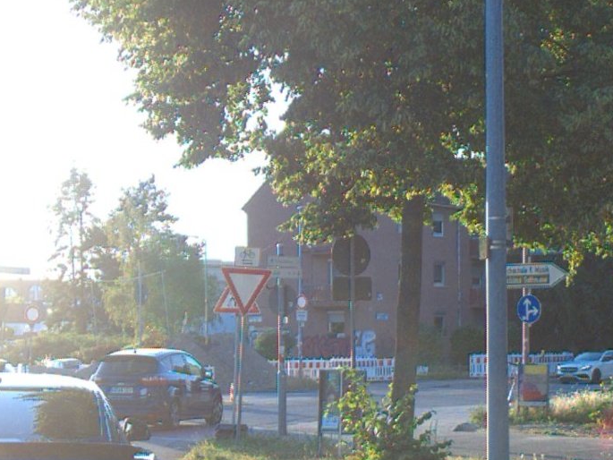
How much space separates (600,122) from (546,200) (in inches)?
67.4

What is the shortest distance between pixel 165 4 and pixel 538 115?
14.0 feet

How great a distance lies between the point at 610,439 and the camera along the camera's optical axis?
22839 mm

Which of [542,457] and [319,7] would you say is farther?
[542,457]

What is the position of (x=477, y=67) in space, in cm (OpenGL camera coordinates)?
(169, 152, -1432)

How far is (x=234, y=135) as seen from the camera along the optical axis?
19489mm

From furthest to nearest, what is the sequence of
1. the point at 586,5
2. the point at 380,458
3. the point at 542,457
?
1. the point at 542,457
2. the point at 380,458
3. the point at 586,5

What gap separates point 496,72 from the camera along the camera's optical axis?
12.9 m

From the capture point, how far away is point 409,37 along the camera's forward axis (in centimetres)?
1427

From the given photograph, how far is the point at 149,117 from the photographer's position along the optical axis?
1859 centimetres

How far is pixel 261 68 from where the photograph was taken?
58.6 ft

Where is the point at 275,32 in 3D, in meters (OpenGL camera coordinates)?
(-0.31, 1.90, -14.86)

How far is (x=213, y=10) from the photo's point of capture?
1622cm

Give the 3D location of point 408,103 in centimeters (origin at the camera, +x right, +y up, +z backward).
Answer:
(103, 121, -1470)

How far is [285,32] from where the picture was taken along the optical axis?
48.7 feet

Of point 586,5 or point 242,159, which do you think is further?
point 242,159

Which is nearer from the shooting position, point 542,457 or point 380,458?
point 380,458

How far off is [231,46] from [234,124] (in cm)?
324

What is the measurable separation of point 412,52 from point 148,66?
656cm

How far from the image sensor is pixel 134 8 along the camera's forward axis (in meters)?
16.5

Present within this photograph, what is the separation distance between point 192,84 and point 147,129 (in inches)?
124

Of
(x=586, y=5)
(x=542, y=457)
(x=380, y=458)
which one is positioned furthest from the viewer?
(x=542, y=457)

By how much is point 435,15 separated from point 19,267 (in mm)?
21173
